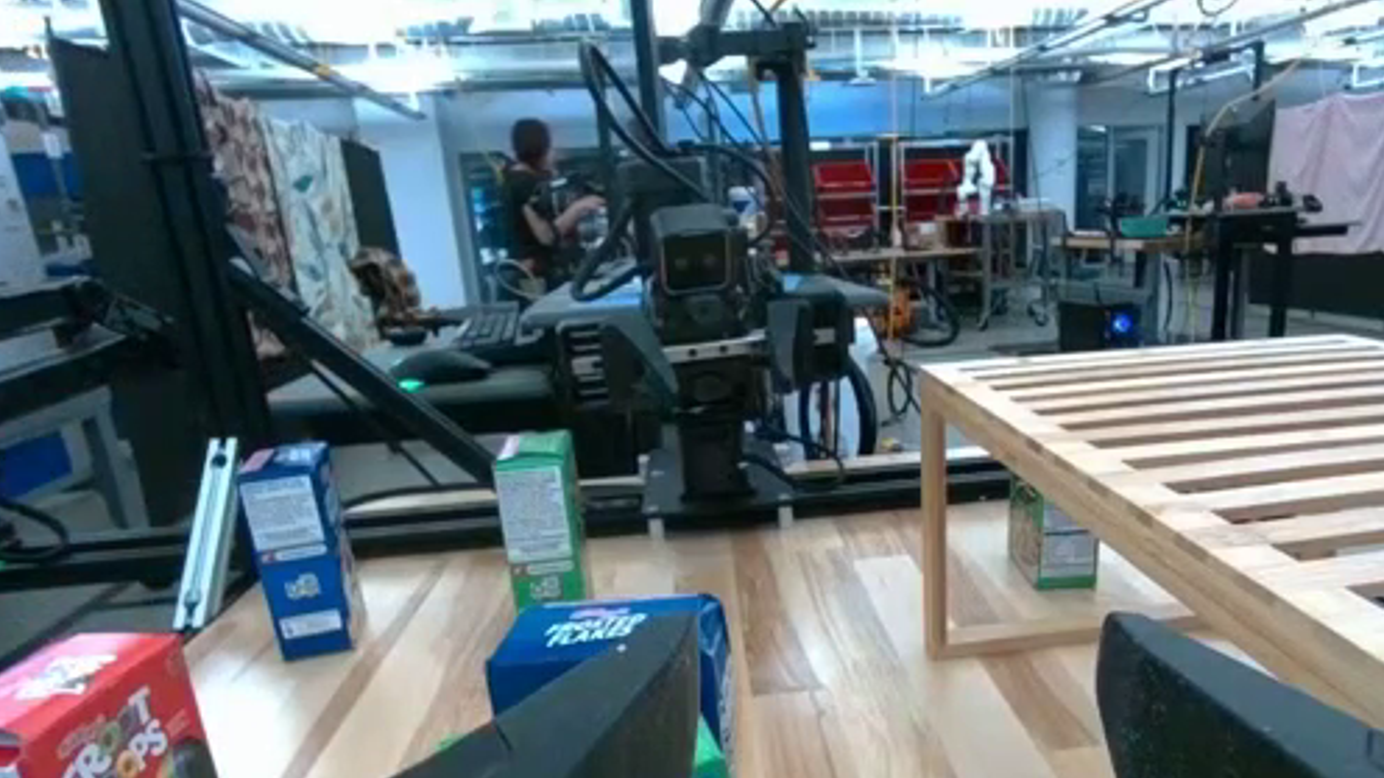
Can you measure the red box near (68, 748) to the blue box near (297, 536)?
Around 30.2 centimetres.
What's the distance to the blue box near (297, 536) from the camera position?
54.8 centimetres from the camera.
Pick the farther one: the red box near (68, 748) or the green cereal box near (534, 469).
The green cereal box is farther.
